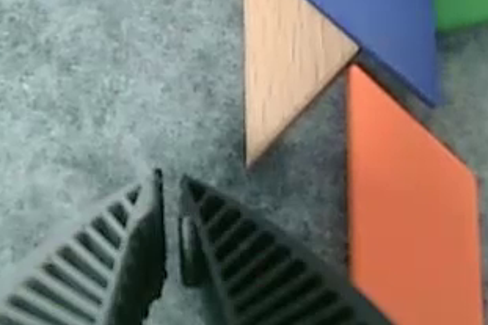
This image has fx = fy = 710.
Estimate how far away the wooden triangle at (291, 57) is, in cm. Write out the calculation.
Real size ≈ 2.1 cm
Endpoints: (245, 57), (355, 57)
Size in pixels = 355 - 245 = 110 px
Distance from the camera = focal length * real size / size in pixels = 710 * 2.1 / 110 = 13.6 cm
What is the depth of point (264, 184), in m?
0.141
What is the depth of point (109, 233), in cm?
11.3
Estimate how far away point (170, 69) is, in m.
0.145
